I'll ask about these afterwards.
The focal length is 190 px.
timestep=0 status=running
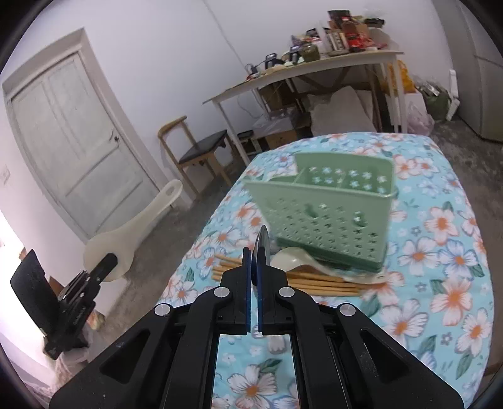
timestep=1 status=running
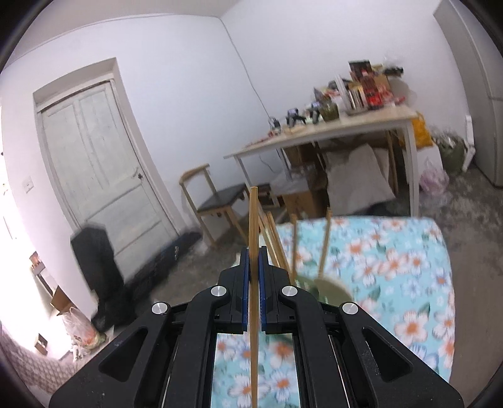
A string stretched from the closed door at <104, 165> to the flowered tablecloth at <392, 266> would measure 1.9 m.
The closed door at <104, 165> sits 1.3 m from the camera.
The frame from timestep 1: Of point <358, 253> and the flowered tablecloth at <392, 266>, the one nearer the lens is the flowered tablecloth at <392, 266>.
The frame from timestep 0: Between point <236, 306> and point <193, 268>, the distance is 0.3 m.
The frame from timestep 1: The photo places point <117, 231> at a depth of 1.3 m.
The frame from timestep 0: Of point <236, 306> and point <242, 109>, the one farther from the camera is point <242, 109>.
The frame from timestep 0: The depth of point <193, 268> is 0.3 m.
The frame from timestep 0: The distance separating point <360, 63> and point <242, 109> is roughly 1.7 m.
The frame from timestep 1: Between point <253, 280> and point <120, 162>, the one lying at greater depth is point <120, 162>.
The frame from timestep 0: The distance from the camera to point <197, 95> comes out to 1.6 m.
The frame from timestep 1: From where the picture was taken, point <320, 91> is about 1.5 m away.
